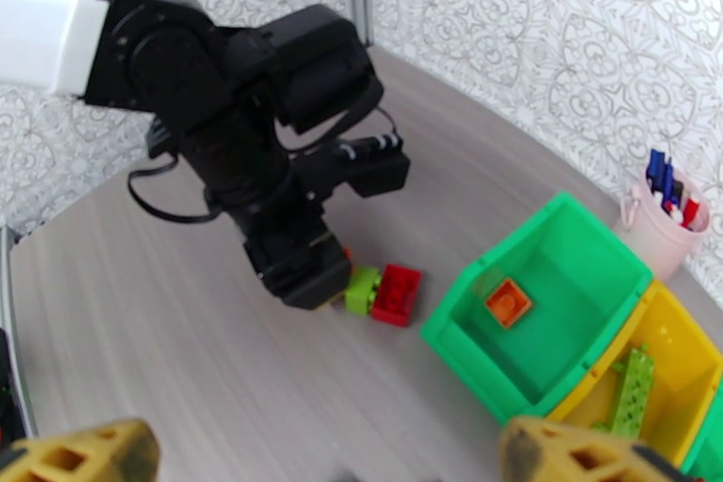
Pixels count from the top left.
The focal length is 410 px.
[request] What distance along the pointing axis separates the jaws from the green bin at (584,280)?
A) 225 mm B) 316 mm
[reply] A
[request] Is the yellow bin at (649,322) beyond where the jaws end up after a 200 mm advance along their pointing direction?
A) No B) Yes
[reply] A
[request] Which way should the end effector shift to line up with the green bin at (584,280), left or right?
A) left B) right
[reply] B
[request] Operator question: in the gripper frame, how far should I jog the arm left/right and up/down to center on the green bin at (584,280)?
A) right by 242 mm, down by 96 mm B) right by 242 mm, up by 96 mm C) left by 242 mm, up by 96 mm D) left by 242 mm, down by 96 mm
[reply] A
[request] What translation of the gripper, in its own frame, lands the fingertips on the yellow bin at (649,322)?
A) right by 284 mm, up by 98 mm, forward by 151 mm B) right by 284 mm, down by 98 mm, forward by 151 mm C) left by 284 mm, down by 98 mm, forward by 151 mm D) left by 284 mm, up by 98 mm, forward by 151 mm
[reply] B
